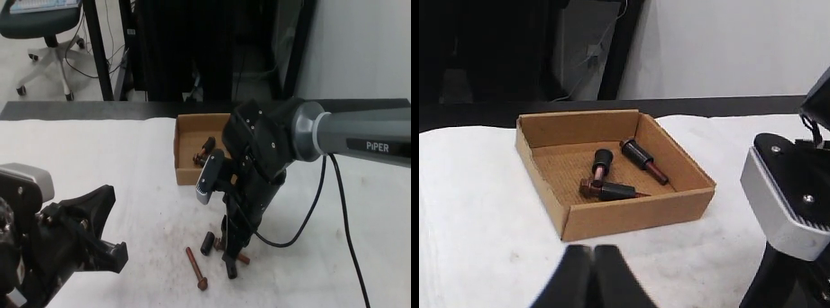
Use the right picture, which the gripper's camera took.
1. I'd like to know the width of the cardboard box near column 637, row 212.
1) 7 in
2) 13 in
3) 48 in
4) 25 in
1) 7 in
